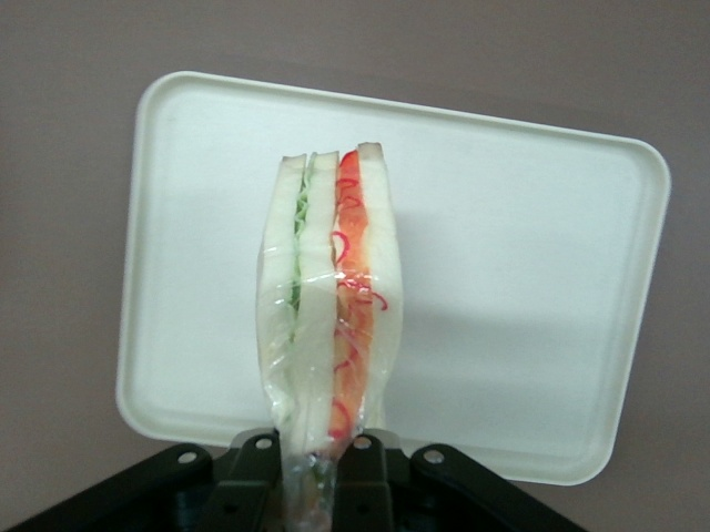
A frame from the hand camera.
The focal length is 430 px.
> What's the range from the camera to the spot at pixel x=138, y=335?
12.6 inches
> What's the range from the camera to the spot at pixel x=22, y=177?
12.1 inches
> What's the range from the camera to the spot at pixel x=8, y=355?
12.7 inches
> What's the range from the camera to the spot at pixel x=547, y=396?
13.1 inches
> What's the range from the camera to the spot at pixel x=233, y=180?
12.2 inches
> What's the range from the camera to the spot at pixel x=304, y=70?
12.0 inches
